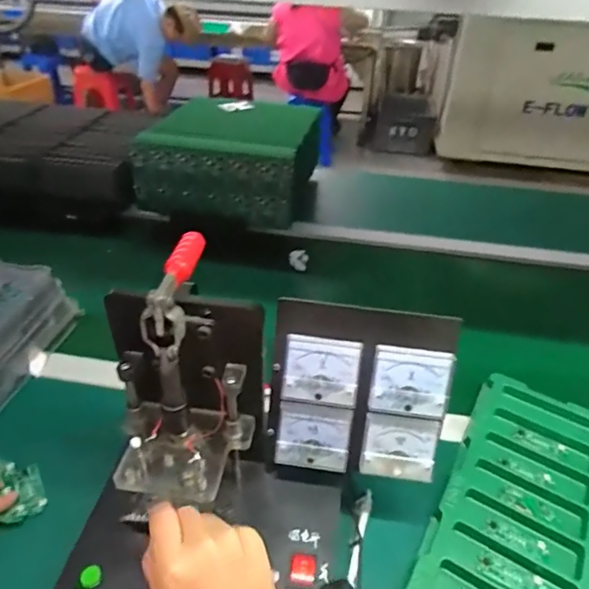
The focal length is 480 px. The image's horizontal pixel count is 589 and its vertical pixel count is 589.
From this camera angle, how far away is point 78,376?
63.3cm

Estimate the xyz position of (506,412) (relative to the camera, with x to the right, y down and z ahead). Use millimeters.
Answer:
(256, 143, 574)

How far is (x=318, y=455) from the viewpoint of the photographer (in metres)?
0.427

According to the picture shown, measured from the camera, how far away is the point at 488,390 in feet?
1.965

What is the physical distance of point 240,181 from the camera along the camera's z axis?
2.827ft

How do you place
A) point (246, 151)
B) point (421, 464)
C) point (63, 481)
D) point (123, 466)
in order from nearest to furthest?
point (123, 466), point (421, 464), point (63, 481), point (246, 151)

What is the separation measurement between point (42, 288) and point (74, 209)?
39.0 cm

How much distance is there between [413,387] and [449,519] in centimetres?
15.8

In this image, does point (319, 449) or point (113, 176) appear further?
point (113, 176)

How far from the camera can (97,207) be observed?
99.0 centimetres

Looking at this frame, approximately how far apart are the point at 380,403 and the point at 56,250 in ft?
2.506

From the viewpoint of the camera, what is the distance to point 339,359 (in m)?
0.408

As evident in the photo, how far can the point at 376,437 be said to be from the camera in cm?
42.0

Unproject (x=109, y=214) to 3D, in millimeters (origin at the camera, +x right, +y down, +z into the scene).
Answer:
(-382, -165, 983)

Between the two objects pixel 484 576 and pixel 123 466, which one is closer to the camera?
pixel 123 466

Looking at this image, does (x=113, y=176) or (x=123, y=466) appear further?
(x=113, y=176)

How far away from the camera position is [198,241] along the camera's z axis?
378mm

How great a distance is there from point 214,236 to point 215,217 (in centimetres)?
5.9

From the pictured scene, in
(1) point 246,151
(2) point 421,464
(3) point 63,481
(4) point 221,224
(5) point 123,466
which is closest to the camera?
(5) point 123,466

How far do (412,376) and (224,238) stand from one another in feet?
2.122

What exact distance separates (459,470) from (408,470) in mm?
108

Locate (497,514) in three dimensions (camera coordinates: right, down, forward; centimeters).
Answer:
(20.2, 21.8, 47.3)

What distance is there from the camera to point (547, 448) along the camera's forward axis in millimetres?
541
